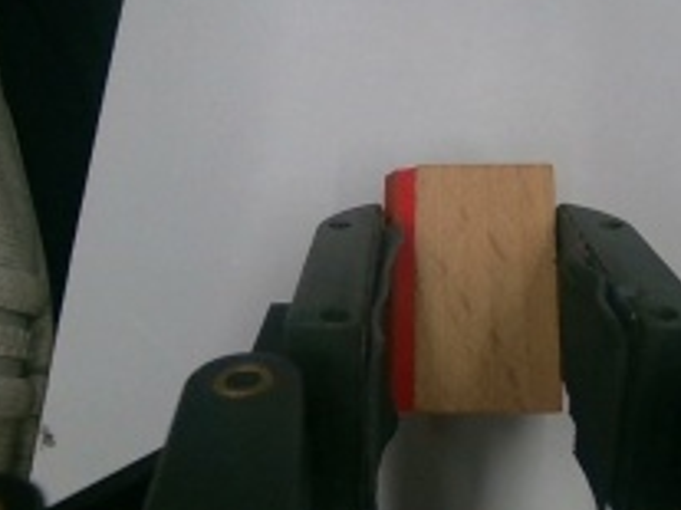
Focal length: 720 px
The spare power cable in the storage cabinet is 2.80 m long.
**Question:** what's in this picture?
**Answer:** A dark gripper's jaws are on either side of a wooden block with a red side, over a plain light surface.

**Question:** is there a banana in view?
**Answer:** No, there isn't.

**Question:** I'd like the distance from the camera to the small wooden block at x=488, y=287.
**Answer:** 8.5 cm

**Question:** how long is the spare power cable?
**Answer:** 2.80 m

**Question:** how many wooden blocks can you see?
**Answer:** There is one wooden block.

